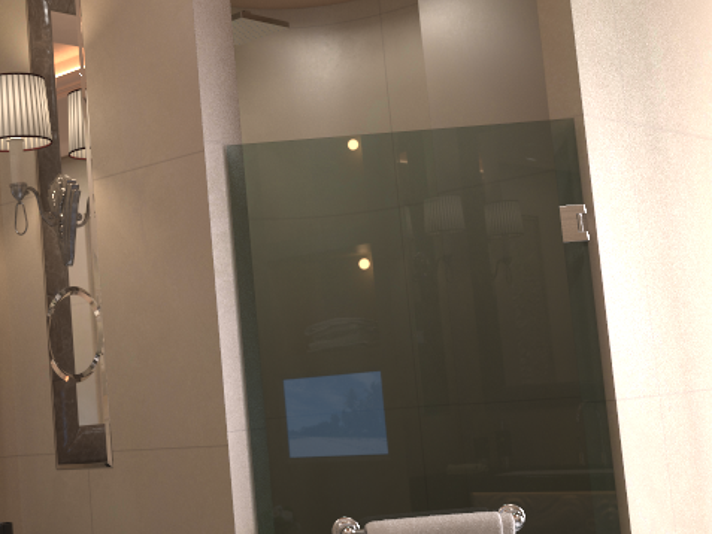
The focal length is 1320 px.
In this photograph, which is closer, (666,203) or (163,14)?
(163,14)

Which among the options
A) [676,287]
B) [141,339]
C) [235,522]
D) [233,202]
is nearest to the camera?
[235,522]

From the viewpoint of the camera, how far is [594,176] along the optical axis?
3010 mm

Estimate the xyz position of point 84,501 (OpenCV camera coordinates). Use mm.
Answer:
(-644, 559, 3100)

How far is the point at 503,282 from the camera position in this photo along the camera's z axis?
21.1 ft

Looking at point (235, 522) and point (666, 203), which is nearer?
point (235, 522)

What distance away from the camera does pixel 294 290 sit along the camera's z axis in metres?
6.36

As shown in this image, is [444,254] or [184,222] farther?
[444,254]

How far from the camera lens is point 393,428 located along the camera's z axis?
627 centimetres

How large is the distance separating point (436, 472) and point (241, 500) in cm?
350

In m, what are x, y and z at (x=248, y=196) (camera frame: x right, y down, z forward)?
(-0.52, -0.34, 6.41)

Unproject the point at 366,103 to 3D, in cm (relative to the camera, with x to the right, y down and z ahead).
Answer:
(3, -53, 431)

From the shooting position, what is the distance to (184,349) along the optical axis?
2898 mm

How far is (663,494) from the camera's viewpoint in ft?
10.0

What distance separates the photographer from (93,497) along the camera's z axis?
3.08 meters

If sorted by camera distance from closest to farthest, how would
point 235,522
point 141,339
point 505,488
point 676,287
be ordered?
point 235,522, point 141,339, point 676,287, point 505,488

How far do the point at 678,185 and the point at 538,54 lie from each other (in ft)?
2.26

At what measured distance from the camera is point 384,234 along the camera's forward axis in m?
6.56

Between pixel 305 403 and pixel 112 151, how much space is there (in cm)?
328

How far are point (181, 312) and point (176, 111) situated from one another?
0.45m

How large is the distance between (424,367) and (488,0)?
2.76 meters

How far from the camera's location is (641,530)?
9.71 ft

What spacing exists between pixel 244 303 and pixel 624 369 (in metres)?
2.85
